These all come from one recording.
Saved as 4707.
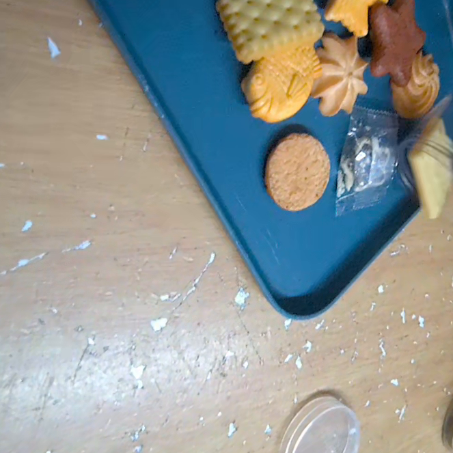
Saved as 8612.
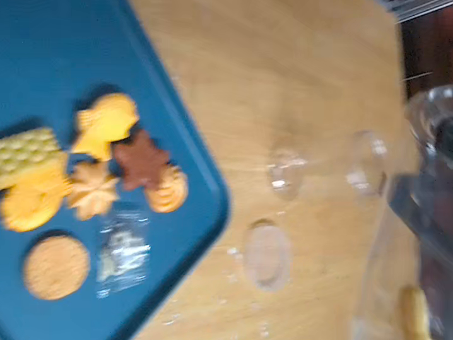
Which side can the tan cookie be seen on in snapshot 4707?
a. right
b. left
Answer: a. right
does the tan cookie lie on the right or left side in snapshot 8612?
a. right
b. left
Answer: b. left
